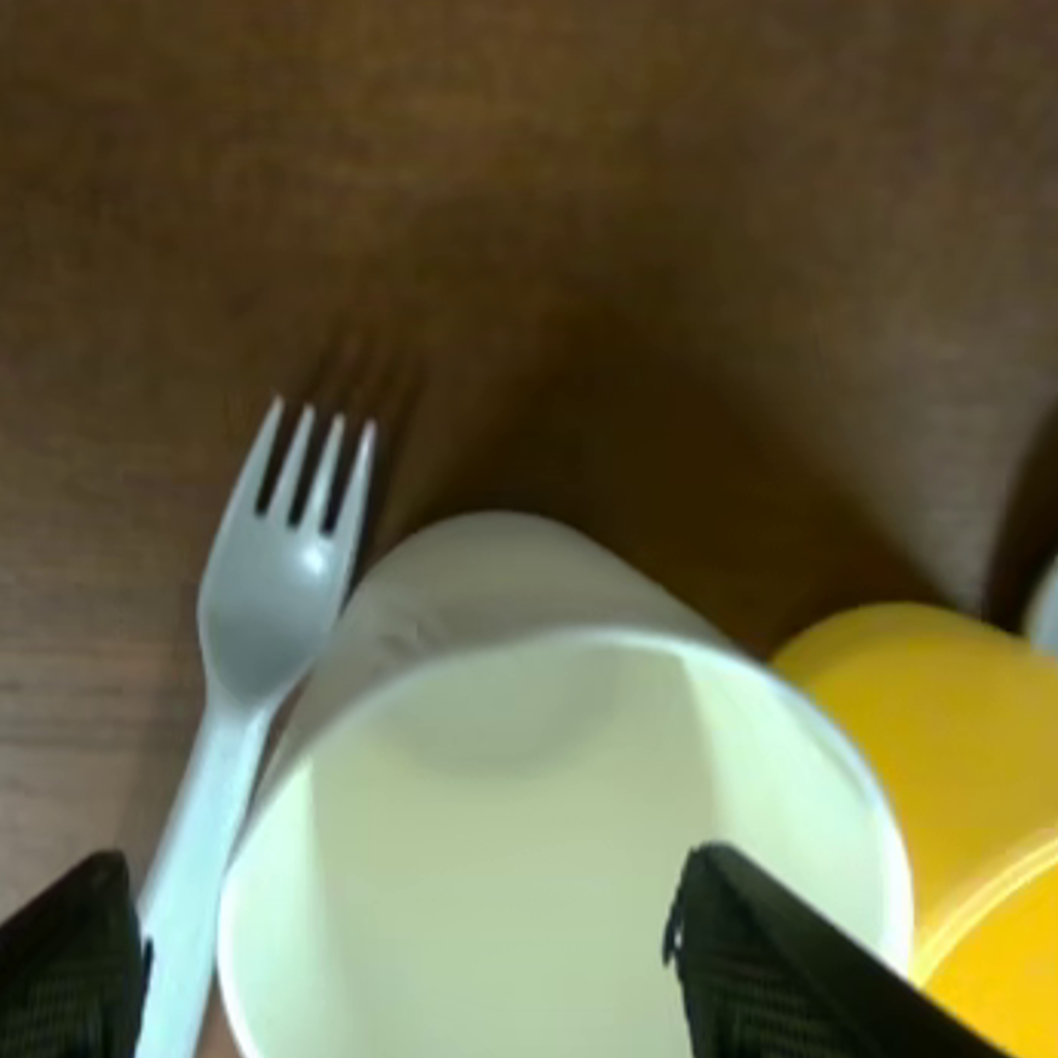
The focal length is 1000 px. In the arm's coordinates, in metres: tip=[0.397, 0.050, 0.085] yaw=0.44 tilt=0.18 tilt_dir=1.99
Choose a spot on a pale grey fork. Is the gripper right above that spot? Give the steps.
Pale grey fork: pixel (283, 562)
Going straight down, the gripper lands at: (415, 590)
Gap right in the image ≈ -0.023 m
Gap up in the image ≈ 0.007 m
Image right, in the arm's axes = (cos(yaw), sin(yaw)) = (cos(0.44), sin(0.44)) = (0.905, 0.426)
Image up, in the arm's axes = (-sin(yaw), cos(yaw)) = (-0.426, 0.905)
Move = gap right × image right + gap up × image up = -0.023 × (0.905, 0.426) + 0.007 × (-0.426, 0.905) = (-0.024, -0.003) m
Goal = tip + move = (0.397, 0.050) + (-0.024, -0.003) = (0.373, 0.047) m
Distance to move = √((-0.024)² + (-0.003)²) = 0.024 m
Lined up (within 0.02 m)? 0.024 ≥ 0.02, so no
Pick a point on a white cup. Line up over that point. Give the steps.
White cup: pixel (535, 734)
Going straight down, the gripper lands at: (415, 590)
Gap right in the image ≈ 0.023 m
Gap up in the image ≈ -0.026 m
Image right, in the arm's axes = (cos(yaw), sin(yaw)) = (cos(0.44), sin(0.44)) = (0.905, 0.426)
Image up, in the arm's axes = (-sin(yaw), cos(yaw)) = (-0.426, 0.905)
Move = gap right × image right + gap up × image up = 0.023 × (0.905, 0.426) + (-0.026) × (-0.426, 0.905) = (0.032, -0.014) m
Goal = tip + move = (0.397, 0.050) + (0.032, -0.014) = (0.429, 0.036) m
Distance to move = √(0.032² + (-0.014)²) = 0.035 m
Lined up to begin with (within 0.02 m)? 0.035 ≥ 0.02, so no
